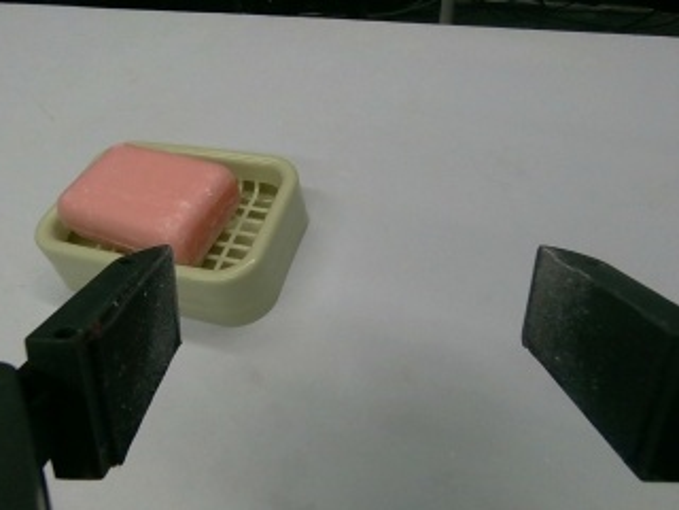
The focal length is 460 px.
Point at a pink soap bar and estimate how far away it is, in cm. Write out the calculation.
Location: (153, 196)
Edge pixels: (73, 183), (228, 220)
Size in pixels = sqrt((228 - 73)^2 + (220 - 183)^2) = 159 px
Real size: about 7.7 cm
Distance = focal length * real size / size in pixels = 460 * 7.7 / 159 = 22.3 cm
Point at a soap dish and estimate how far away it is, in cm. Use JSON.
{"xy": [228, 290], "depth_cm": 19.7}
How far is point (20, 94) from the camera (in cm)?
38.1
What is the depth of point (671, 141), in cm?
26.3
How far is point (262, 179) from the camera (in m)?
0.245
